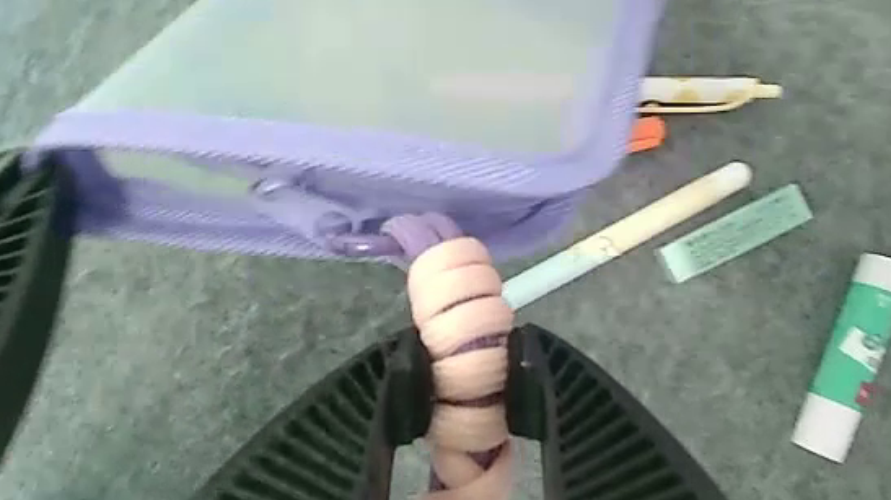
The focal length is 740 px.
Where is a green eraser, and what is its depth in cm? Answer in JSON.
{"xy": [733, 233], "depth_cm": 30.6}
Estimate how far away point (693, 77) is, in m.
0.31
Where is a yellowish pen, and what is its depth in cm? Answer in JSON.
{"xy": [704, 90], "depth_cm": 30.8}
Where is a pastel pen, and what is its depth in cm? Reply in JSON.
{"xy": [639, 230], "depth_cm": 30.7}
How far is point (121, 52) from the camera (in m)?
0.32
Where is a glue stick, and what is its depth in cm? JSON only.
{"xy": [851, 352], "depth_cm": 29.0}
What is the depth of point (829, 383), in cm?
28.9
